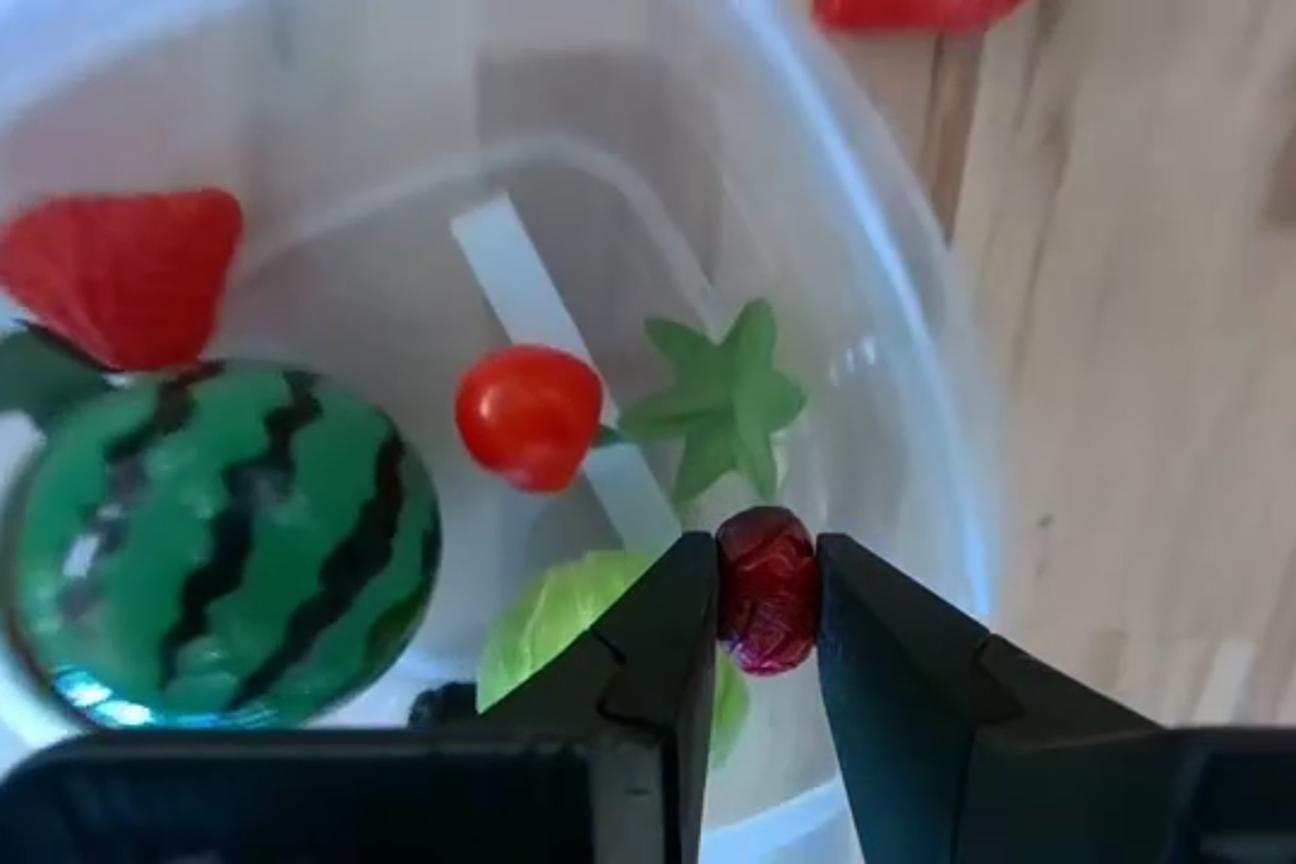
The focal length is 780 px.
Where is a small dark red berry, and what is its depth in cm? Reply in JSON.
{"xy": [769, 589], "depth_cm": 9.8}
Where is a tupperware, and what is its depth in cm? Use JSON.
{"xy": [896, 382], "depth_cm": 15.5}
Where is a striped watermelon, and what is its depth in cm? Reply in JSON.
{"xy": [217, 550], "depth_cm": 9.9}
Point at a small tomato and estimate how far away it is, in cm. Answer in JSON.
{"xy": [529, 411], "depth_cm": 12.6}
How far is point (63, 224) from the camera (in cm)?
11.1
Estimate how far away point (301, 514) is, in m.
0.105
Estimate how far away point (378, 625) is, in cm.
11.5
